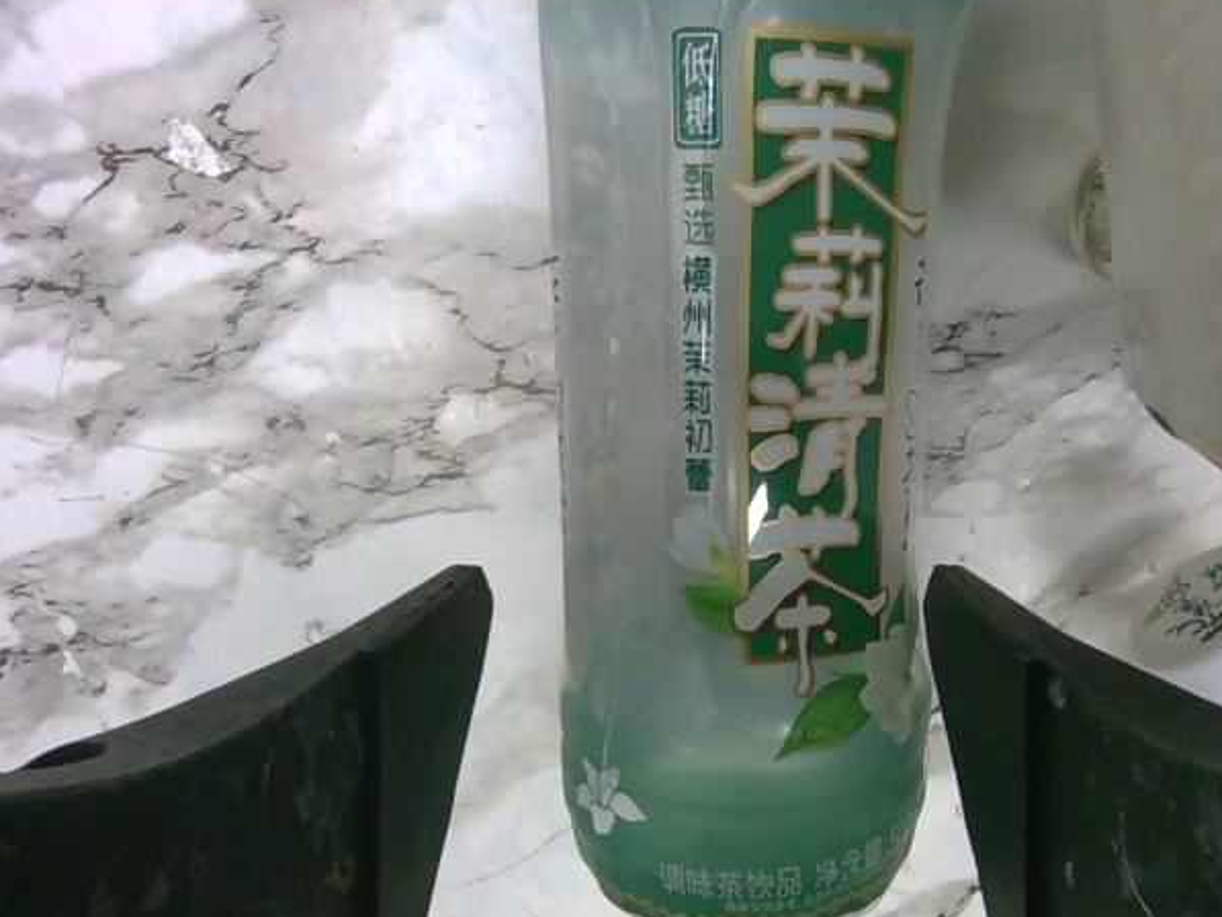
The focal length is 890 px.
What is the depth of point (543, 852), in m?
0.207
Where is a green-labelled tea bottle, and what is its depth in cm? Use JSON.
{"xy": [750, 91], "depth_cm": 10.7}
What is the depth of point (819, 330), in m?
0.116
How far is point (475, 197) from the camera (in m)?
0.173
